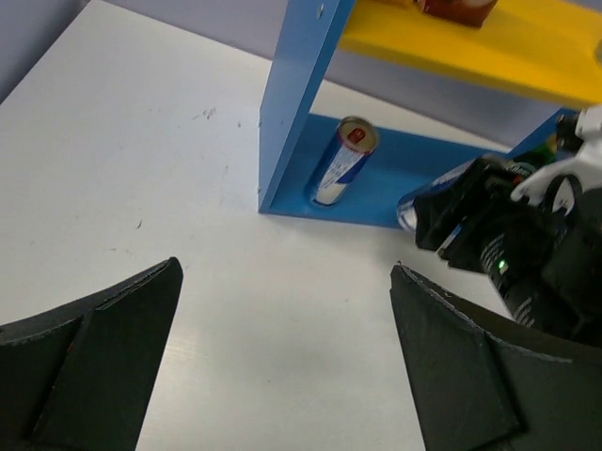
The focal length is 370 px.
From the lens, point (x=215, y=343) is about 411 mm away.
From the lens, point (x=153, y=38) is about 606 mm away.
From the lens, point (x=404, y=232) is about 565 mm away.
